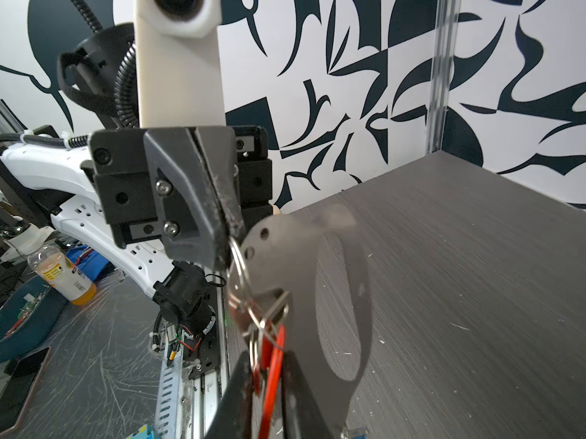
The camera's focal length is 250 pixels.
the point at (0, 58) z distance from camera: 42.4cm
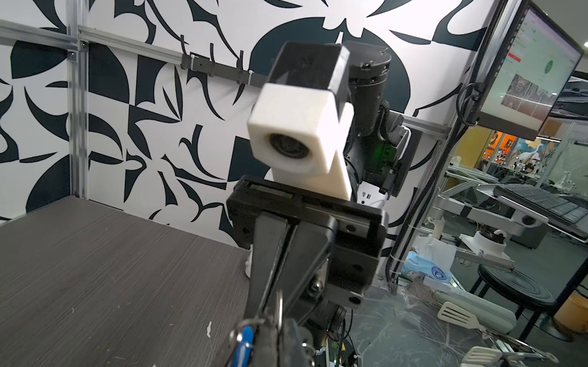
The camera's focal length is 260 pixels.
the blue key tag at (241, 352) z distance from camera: 11.1cm
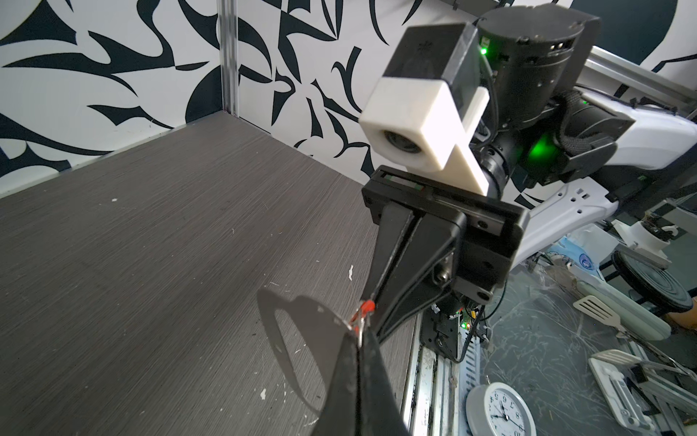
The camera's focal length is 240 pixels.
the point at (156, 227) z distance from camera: 44.0cm
